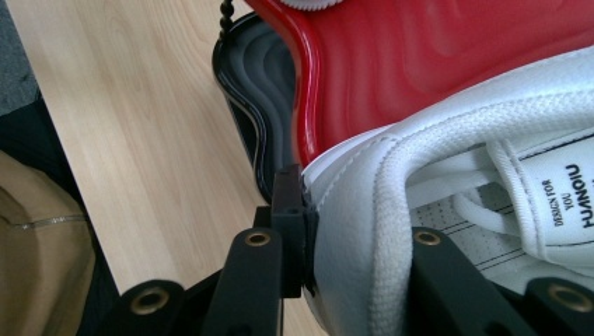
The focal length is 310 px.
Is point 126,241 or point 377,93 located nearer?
point 377,93

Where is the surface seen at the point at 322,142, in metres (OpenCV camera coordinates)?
(0.018, -0.018, 0.211)

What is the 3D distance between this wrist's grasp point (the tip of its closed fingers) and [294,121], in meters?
0.11

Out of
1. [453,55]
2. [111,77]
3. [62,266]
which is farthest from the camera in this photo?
[111,77]

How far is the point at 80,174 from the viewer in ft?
1.46

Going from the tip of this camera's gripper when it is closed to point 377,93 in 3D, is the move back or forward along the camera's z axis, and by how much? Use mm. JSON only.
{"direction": "forward", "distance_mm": 99}

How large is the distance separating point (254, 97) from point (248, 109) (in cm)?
2.0

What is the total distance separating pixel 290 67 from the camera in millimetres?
410

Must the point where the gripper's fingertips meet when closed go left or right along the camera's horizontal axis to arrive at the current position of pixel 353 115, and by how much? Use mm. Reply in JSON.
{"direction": "right", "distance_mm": 31}

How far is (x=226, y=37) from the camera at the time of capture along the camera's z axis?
0.40m

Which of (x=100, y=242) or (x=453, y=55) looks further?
(x=100, y=242)

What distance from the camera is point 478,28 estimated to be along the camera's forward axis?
0.20 meters

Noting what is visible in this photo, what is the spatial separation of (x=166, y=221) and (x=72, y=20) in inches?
13.58

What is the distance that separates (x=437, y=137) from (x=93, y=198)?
1.636ft

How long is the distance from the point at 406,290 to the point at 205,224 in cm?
45.2

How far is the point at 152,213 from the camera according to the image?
462 millimetres

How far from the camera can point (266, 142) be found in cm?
40.9

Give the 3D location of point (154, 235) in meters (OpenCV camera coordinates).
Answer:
(-0.215, 0.103, 0.459)

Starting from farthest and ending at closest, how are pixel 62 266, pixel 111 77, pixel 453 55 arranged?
pixel 111 77
pixel 62 266
pixel 453 55

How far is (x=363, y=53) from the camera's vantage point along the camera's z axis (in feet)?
0.70

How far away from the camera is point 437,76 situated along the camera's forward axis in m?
0.20

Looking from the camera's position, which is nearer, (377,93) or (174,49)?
(377,93)

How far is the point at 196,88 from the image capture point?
503 mm

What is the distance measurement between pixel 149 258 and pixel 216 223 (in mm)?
109

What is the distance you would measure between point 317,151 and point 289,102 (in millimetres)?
223

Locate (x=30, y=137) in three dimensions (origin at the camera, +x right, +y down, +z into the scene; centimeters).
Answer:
(-43.4, -4.9, 49.3)

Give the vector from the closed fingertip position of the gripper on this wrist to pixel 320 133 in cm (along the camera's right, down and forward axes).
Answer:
(0.7, -3.0, 9.9)
